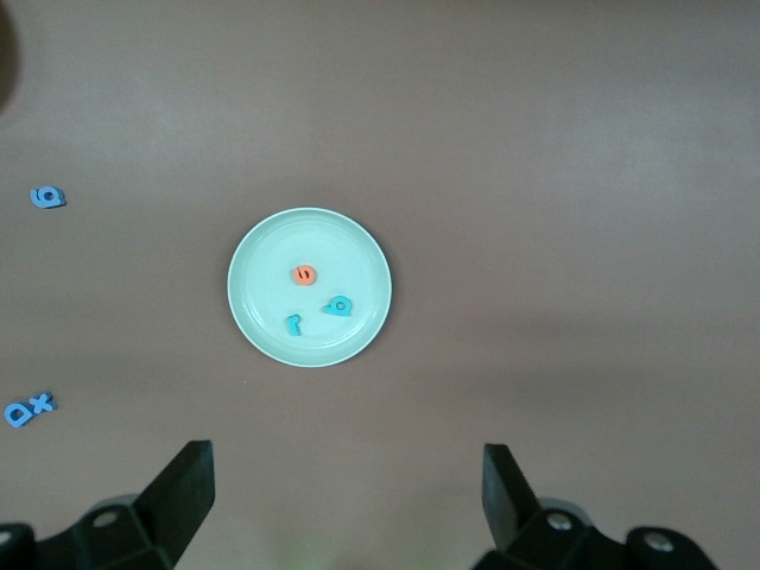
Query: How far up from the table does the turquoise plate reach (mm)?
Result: Approximately 20 mm.
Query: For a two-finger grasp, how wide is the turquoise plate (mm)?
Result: Approximately 198 mm.
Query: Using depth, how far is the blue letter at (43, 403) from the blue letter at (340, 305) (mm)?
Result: Approximately 410 mm.
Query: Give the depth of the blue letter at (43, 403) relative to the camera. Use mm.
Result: Approximately 594 mm.
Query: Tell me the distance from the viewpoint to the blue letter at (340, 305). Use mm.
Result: Approximately 581 mm.
